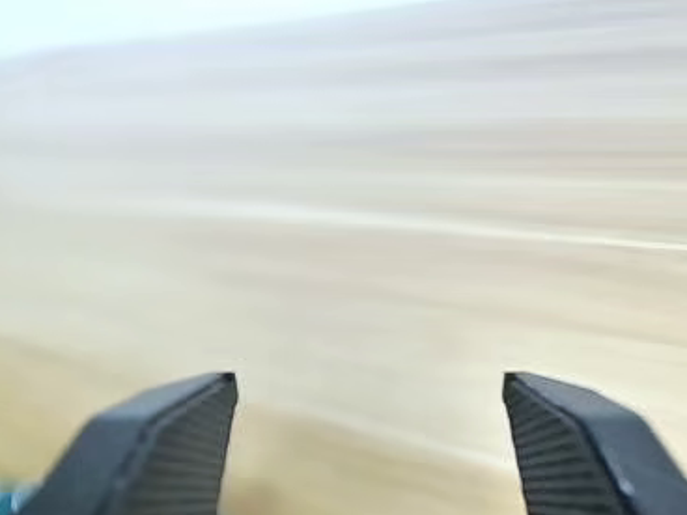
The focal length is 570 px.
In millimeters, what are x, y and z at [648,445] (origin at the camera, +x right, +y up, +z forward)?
(36, -22, 67)

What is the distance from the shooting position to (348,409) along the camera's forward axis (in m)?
0.189

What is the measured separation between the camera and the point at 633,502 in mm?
59

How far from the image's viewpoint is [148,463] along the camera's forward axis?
6.2cm

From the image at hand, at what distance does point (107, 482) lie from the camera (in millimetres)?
58

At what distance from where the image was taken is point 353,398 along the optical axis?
7.61 inches

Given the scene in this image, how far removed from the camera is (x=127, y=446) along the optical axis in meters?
0.063

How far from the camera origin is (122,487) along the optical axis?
0.057m

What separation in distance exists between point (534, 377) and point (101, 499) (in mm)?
70

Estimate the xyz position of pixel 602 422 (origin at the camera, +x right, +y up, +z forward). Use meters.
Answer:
(0.032, -0.021, 0.071)

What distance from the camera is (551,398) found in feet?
0.267

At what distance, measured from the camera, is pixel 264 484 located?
17.0cm

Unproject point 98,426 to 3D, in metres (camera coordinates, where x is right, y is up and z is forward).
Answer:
(-0.032, -0.022, 0.069)
